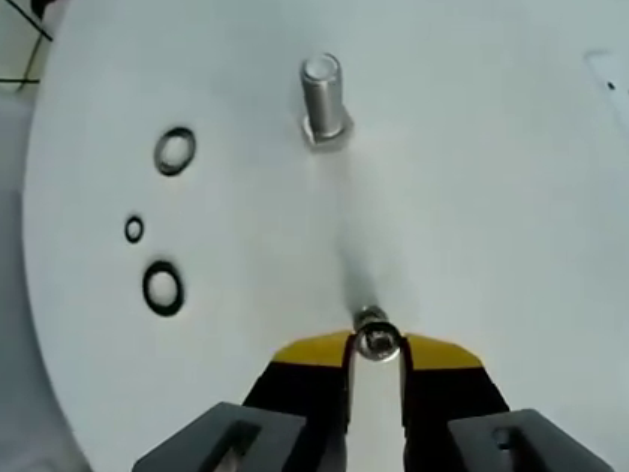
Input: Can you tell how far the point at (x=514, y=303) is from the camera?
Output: 167 millimeters or so.
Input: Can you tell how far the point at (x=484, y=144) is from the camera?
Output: 180 millimeters or so.
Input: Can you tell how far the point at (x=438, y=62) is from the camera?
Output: 190 millimeters or so.
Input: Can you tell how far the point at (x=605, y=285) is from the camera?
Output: 159 millimeters or so.
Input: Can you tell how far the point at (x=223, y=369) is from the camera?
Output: 179 millimeters or so.
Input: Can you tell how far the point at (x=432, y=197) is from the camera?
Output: 179 millimeters or so.
